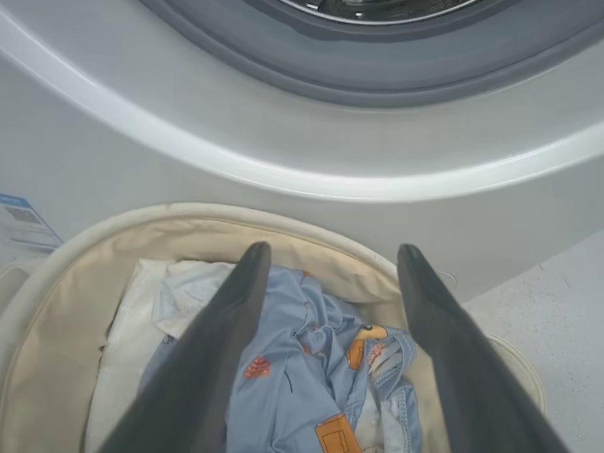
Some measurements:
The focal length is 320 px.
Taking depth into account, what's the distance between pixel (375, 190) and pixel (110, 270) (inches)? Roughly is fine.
9
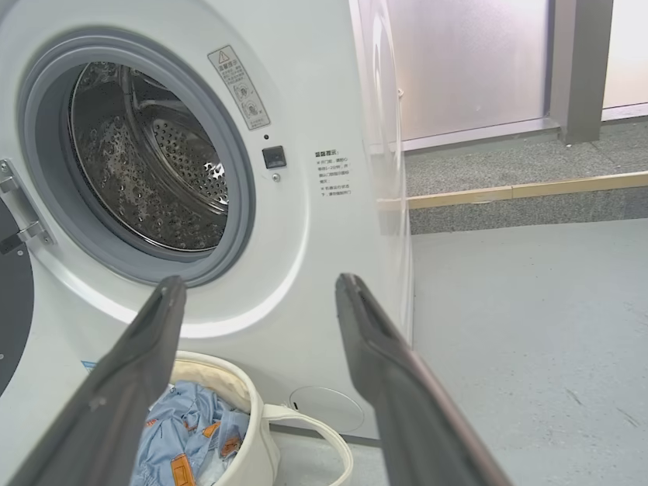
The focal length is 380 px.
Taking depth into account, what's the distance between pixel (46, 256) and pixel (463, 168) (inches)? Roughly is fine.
42
